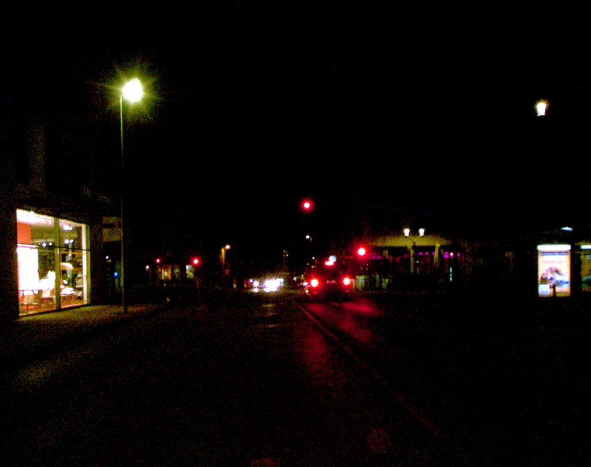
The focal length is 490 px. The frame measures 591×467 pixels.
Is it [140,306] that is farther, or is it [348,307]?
[140,306]

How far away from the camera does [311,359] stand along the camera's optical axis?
29.4ft

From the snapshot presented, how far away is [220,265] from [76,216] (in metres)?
46.6

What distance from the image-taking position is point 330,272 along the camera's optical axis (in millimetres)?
23759

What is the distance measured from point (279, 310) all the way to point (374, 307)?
394 centimetres

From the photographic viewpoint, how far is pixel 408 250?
39171mm

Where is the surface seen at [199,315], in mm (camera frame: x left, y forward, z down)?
(3693, 18378, 3184)

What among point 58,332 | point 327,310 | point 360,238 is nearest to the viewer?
point 58,332

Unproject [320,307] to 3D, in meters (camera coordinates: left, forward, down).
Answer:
(-1.06, 21.17, 3.26)

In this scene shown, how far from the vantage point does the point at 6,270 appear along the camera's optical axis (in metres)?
14.3

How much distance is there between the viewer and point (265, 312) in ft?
63.6

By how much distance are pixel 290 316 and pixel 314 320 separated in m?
1.77

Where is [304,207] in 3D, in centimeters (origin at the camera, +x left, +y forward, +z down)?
(-53, 3439, -170)

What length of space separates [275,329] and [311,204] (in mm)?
21586

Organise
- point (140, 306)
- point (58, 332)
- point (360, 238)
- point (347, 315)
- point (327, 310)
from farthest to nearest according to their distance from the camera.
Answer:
point (360, 238)
point (140, 306)
point (327, 310)
point (347, 315)
point (58, 332)

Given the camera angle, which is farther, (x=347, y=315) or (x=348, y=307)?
(x=348, y=307)

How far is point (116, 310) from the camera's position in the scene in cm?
1932

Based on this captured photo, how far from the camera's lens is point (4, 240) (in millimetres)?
14216

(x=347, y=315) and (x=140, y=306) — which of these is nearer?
(x=347, y=315)

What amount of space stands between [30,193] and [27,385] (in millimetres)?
10848

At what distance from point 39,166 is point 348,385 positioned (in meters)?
14.6

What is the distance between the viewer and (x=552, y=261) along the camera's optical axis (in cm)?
1829

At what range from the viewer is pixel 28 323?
46.9ft
